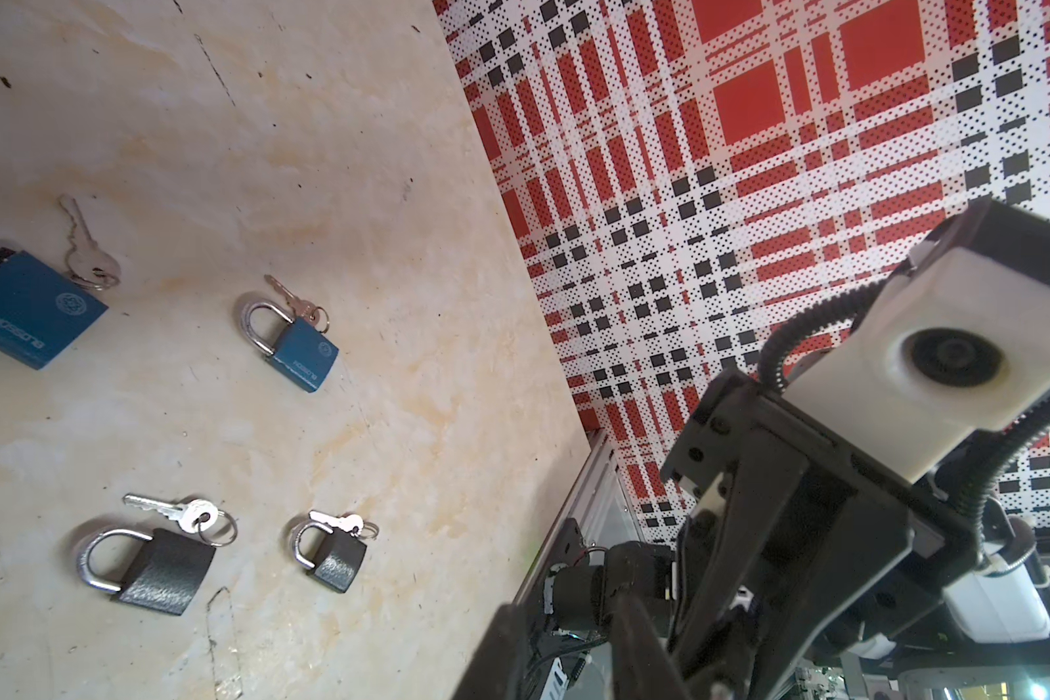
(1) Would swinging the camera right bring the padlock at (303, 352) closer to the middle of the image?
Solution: no
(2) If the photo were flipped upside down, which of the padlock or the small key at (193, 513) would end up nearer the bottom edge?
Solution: the padlock
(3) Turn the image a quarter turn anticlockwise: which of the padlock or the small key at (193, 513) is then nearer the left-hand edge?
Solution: the padlock
